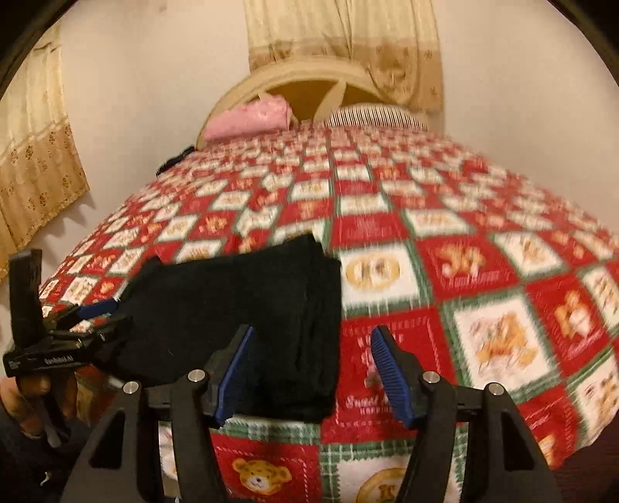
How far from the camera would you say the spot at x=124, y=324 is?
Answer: ~16.8 centimetres.
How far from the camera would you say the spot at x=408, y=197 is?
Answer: ~38.6 centimetres.
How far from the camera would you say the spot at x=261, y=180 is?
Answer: ~56.9 centimetres.
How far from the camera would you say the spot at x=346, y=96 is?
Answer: ~141.9 centimetres.
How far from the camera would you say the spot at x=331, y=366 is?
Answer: ~15.2 centimetres.
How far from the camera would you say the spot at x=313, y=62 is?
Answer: ~127.1 centimetres.
